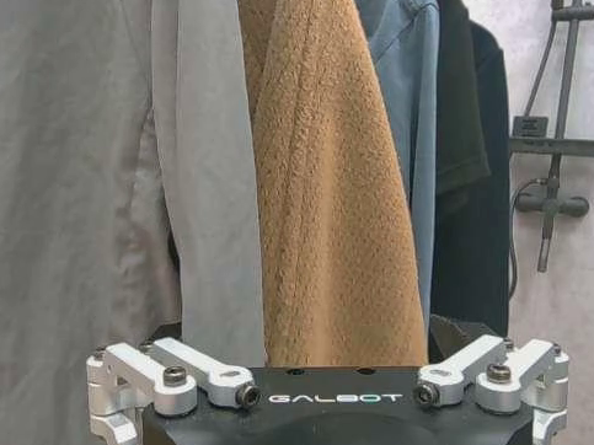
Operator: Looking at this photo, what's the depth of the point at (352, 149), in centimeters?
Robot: 27 cm
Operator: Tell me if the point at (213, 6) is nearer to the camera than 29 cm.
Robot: yes
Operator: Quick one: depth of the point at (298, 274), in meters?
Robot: 0.25 m
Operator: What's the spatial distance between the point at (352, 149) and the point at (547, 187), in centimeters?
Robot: 131 cm
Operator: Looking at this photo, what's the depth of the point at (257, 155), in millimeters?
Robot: 249 mm
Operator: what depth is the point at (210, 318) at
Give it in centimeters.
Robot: 19 cm
